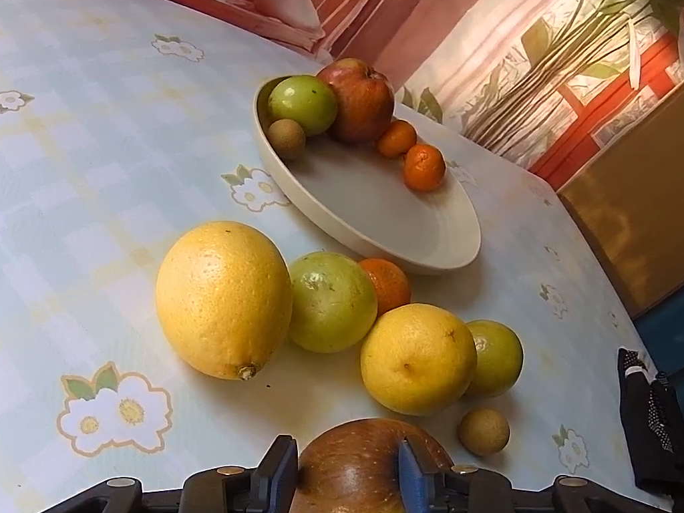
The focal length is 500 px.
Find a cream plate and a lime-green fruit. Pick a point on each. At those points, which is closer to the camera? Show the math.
Cream plate: at (353, 193), depth ≈ 34.6 cm
Lime-green fruit: at (497, 344), depth ≈ 27.3 cm
Compare the depths: 27.3 < 34.6
Closer to the camera: lime-green fruit
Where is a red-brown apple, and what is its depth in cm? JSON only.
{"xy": [364, 93], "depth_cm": 34.0}
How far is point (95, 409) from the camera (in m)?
0.171
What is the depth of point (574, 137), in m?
0.750
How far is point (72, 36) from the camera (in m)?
0.273
